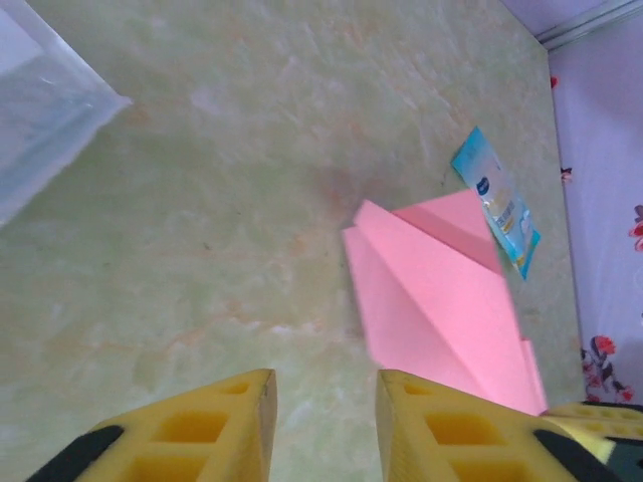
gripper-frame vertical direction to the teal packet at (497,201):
Down.
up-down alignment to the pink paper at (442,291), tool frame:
Down: 2.9 inches.
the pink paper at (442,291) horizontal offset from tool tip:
Right: 2.8 inches.
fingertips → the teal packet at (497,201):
16.2 inches.
